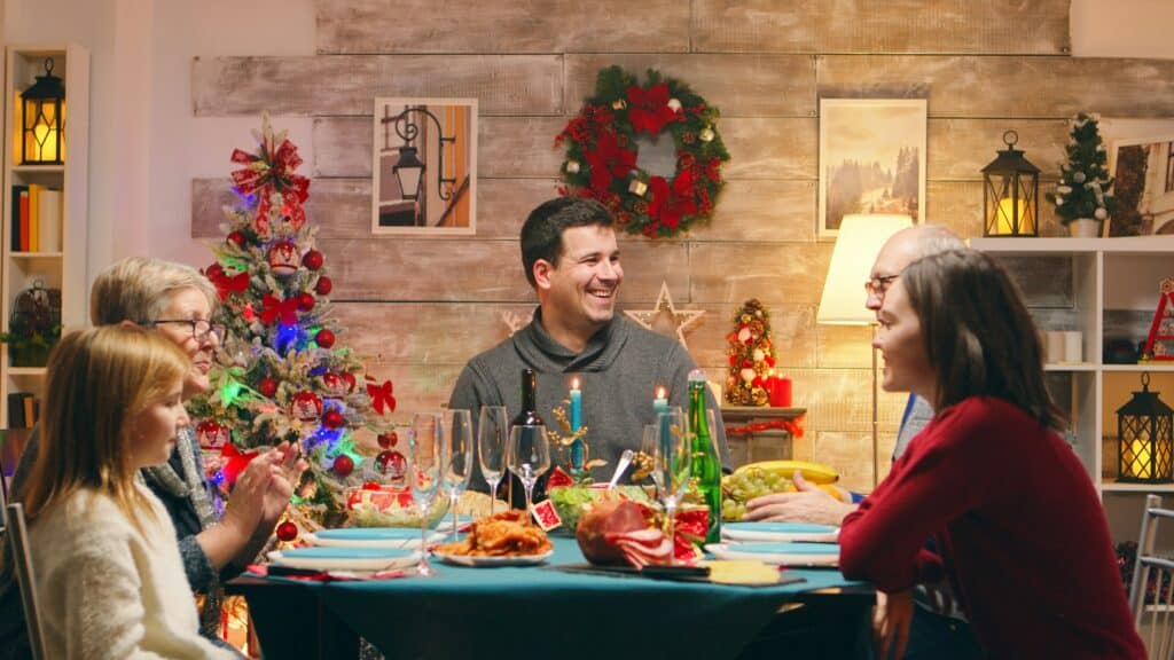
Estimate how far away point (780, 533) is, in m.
2.621
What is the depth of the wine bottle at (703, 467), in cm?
262.5
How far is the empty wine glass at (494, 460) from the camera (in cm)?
259.4
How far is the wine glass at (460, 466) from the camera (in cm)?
240.6
